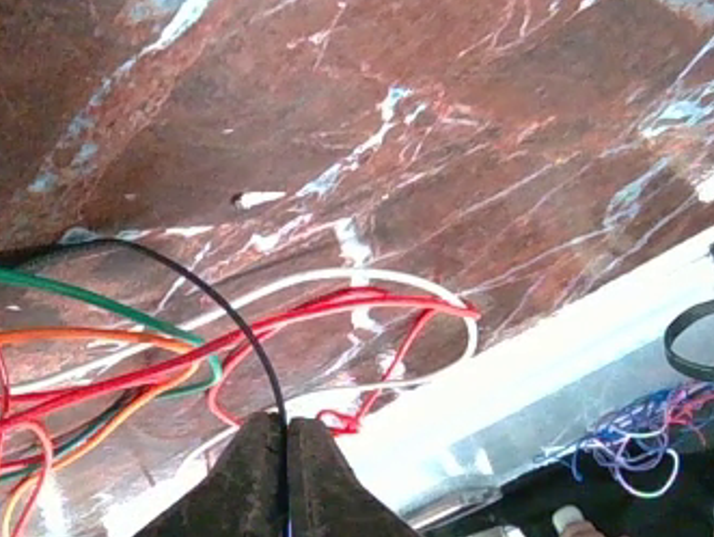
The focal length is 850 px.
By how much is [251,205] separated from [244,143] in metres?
0.02

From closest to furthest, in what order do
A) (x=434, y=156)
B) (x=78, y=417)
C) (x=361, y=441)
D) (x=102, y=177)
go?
1. (x=102, y=177)
2. (x=434, y=156)
3. (x=78, y=417)
4. (x=361, y=441)

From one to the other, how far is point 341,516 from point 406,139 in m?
0.08

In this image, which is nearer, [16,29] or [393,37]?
[16,29]

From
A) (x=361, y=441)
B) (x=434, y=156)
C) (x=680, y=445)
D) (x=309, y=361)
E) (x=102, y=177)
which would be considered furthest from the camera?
(x=680, y=445)

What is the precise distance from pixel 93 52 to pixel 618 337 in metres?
0.33

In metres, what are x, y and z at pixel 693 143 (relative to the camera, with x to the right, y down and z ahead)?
(0.081, -0.030, 0.213)

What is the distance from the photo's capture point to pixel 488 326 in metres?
0.29

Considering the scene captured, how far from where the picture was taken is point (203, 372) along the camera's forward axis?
21.4 centimetres

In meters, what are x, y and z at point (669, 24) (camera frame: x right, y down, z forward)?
(0.054, -0.042, 0.154)

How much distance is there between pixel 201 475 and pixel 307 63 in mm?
224

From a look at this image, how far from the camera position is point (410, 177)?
16.4 centimetres

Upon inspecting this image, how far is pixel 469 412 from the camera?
1.339ft

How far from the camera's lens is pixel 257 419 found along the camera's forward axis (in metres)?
0.14

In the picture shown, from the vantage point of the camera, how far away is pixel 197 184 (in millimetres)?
134

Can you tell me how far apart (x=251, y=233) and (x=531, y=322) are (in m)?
0.17

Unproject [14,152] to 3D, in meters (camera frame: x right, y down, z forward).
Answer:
(-0.044, -0.015, 0.107)

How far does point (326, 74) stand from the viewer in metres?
0.12

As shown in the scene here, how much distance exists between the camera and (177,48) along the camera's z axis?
104 millimetres

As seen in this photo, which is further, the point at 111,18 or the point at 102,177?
the point at 102,177

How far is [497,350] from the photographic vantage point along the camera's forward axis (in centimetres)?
32.8

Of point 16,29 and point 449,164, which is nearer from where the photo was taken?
point 16,29

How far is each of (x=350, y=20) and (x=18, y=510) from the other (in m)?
0.20
